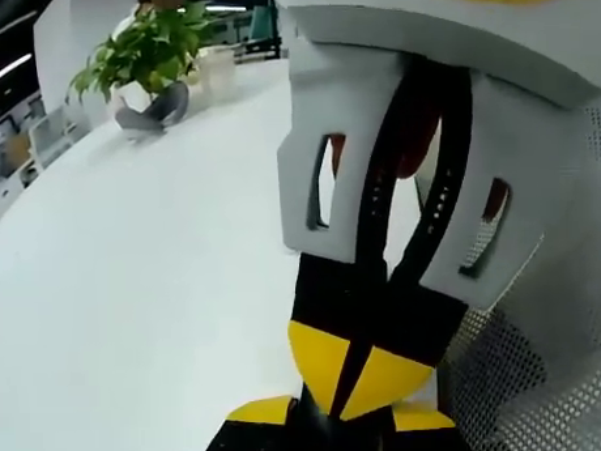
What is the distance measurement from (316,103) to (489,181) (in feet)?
0.15

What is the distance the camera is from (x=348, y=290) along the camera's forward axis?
0.08m

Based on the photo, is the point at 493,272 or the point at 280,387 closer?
the point at 493,272

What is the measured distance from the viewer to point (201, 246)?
0.716 ft

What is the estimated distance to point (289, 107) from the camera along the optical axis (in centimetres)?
48.9

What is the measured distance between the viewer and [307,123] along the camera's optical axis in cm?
7.0

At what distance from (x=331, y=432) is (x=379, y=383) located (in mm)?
34

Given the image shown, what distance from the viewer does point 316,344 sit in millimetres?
86

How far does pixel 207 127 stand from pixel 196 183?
0.704 feet

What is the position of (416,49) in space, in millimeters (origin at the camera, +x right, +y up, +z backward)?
(23, 40, -48)

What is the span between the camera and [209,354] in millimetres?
145

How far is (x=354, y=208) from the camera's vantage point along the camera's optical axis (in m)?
0.07

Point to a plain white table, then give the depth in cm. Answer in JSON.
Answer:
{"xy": [133, 318], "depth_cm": 17.0}

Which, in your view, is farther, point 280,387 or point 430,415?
point 280,387

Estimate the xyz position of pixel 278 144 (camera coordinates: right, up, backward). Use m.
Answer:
(-0.030, 0.107, -0.353)

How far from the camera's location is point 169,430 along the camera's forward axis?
0.357ft

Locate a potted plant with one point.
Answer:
[145,51]

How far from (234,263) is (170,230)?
0.290ft

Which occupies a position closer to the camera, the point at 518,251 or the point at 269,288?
the point at 518,251
